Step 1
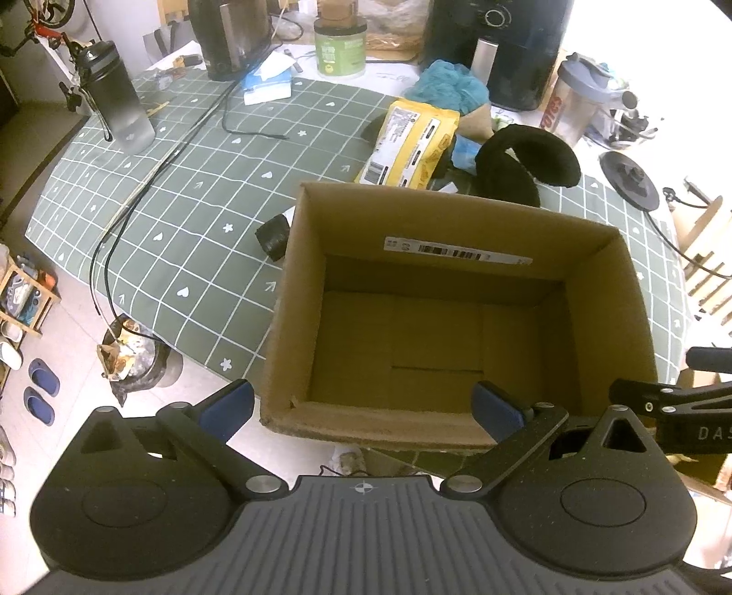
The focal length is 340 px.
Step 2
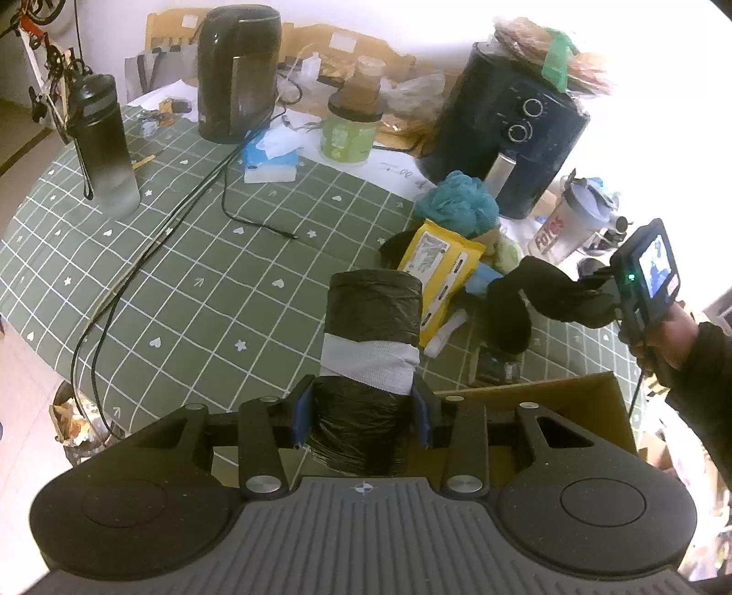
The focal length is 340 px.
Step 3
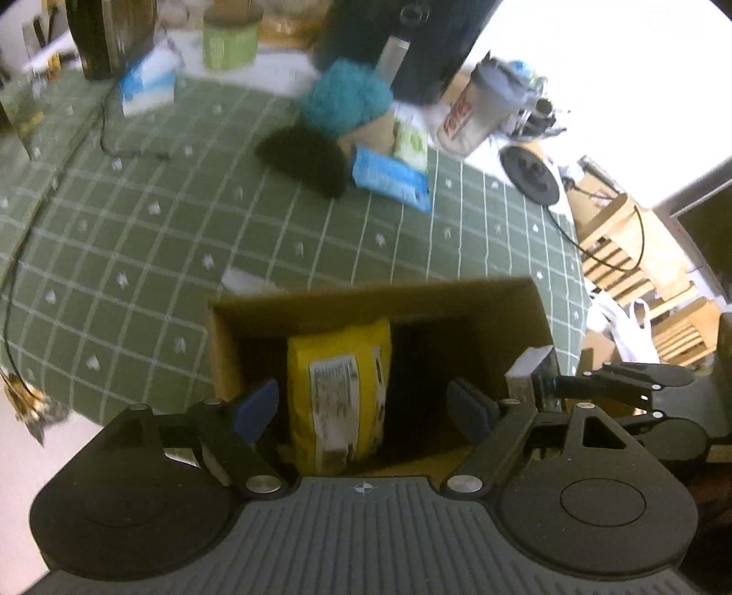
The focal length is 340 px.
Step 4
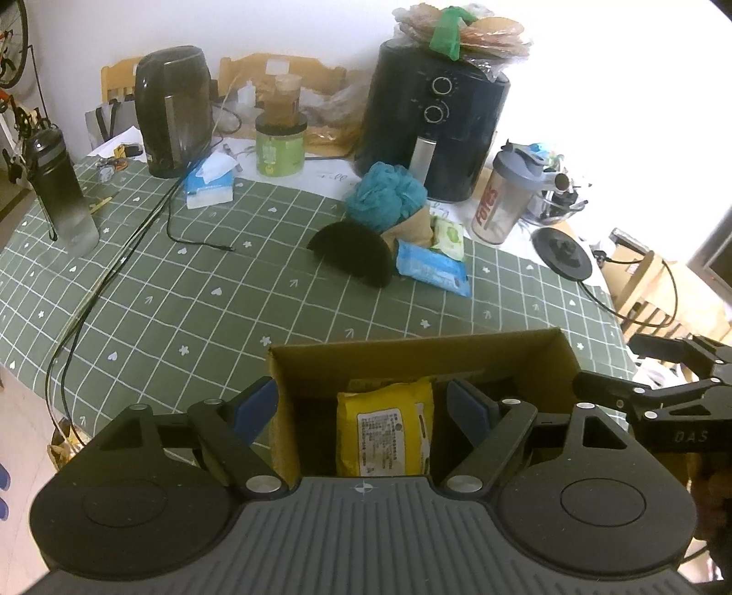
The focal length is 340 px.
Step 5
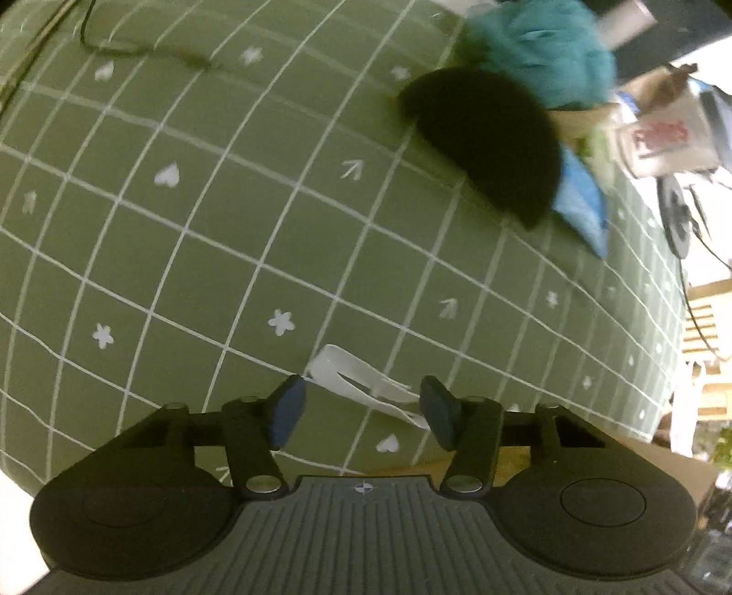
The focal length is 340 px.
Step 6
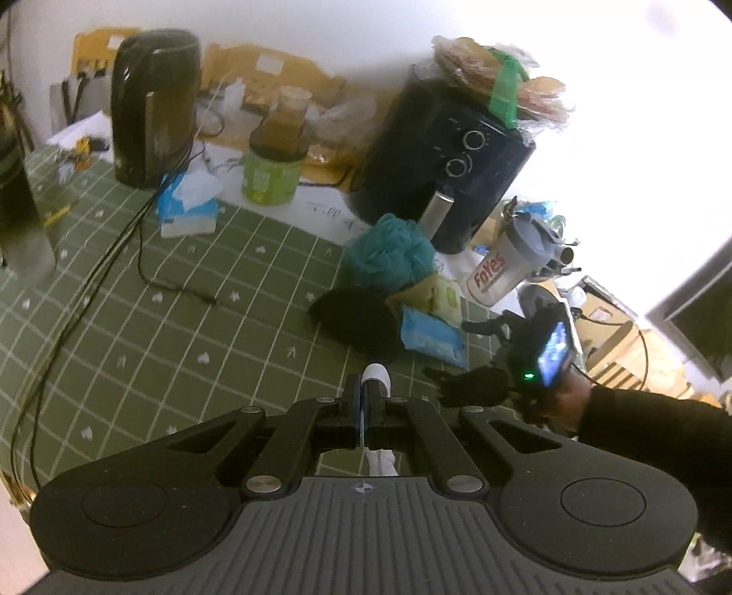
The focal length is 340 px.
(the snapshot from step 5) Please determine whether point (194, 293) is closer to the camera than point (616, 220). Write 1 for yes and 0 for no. 1
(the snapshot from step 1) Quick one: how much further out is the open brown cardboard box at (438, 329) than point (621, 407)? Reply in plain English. 26.3 cm farther.
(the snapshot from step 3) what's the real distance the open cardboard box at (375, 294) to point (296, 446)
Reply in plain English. Around 14.0 cm.
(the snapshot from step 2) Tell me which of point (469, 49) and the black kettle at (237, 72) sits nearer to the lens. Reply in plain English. That's the black kettle at (237, 72).
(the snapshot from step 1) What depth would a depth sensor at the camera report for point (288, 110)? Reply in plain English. It's about 48.4 cm away.
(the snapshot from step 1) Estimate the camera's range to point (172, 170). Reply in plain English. About 43.3 cm from the camera.
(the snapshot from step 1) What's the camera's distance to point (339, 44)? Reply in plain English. I'd estimate 45.6 cm.
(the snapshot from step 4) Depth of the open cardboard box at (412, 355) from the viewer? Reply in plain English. The depth is 25.1 cm.
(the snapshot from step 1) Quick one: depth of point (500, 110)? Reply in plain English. 50.9 cm, roughly.
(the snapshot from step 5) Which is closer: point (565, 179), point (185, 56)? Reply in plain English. Point (185, 56) sits closer.
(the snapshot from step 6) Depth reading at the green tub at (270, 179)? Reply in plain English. About 47.5 cm.
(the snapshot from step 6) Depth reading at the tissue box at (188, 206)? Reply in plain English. Somewhere near 42.1 cm.
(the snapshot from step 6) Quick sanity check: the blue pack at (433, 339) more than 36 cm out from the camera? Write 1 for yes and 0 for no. 1
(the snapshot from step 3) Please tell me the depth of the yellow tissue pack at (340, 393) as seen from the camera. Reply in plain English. Around 23.5 cm.
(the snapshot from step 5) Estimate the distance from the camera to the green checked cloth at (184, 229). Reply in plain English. The green checked cloth at (184, 229) sits about 15.8 cm away.
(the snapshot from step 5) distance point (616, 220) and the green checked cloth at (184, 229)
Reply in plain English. Roughly 39.1 cm in a straight line.
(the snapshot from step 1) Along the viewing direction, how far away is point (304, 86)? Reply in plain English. Roughly 51.8 cm from the viewpoint.
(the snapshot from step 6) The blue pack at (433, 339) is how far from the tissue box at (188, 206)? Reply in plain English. Roughly 39.4 cm.
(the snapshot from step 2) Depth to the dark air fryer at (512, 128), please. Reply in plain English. 44.0 cm.
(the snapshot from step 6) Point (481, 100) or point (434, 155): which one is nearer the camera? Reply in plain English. Point (481, 100), I think.
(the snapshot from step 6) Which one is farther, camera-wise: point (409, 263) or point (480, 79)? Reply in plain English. That would be point (409, 263).
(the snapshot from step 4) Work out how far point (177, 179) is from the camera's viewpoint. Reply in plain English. Roughly 56.5 cm.
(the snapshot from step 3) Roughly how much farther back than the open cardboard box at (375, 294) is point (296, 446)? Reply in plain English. Just about 3.5 cm.
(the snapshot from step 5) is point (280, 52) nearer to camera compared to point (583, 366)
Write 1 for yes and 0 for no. 1
